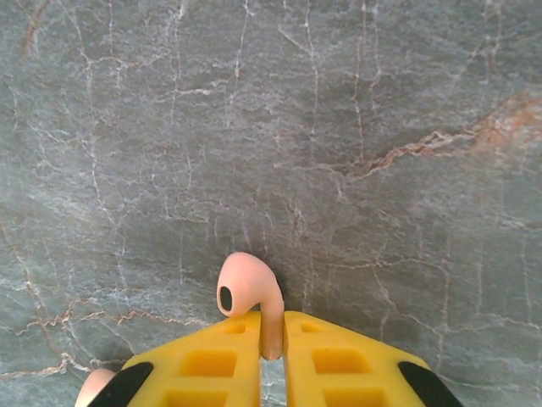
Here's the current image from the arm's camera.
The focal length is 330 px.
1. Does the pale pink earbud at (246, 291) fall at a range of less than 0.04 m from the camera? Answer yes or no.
No.
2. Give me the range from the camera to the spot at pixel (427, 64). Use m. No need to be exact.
Roughly 0.07 m from the viewpoint.
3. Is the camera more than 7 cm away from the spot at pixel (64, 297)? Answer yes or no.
Yes.
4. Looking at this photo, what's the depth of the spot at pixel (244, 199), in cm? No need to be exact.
Its depth is about 9 cm.
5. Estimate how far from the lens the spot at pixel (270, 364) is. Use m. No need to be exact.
It's about 0.10 m away.
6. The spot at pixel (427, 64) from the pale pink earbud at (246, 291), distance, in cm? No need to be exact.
About 7 cm.
